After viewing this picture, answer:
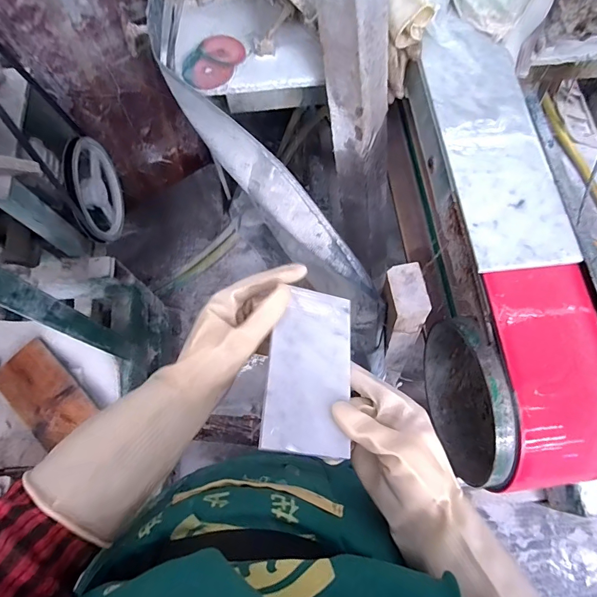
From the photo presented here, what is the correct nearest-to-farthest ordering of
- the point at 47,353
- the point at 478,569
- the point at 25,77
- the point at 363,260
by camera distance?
the point at 478,569, the point at 25,77, the point at 47,353, the point at 363,260

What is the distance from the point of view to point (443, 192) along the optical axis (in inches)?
24.42

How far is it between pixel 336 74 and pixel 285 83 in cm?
12.8

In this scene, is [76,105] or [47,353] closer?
[47,353]

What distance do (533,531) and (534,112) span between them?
1.352 m

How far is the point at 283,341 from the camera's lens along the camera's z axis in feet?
1.126

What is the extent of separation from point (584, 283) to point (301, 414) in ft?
1.542

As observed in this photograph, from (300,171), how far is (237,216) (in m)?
0.308

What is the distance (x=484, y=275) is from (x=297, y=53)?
0.554 m

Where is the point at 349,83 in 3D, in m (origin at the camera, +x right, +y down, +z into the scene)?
(0.087, -0.365, 0.668)

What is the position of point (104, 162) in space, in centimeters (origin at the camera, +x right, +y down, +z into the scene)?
(-42.8, -30.1, 86.6)

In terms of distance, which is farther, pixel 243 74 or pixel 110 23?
pixel 110 23

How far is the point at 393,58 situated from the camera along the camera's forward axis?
26.24 inches

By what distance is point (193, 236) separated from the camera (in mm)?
1450

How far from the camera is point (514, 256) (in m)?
0.546

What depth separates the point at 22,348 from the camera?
0.862 meters

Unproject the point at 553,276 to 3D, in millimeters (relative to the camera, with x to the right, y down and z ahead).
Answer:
(358, -30, 542)

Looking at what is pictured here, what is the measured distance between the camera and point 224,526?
0.981 ft

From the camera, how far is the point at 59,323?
63.5 centimetres

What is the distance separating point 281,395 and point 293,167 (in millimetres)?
1320

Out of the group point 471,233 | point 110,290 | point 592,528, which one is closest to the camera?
point 471,233

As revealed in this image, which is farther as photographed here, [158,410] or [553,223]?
[553,223]

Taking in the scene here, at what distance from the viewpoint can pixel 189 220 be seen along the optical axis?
1452 millimetres
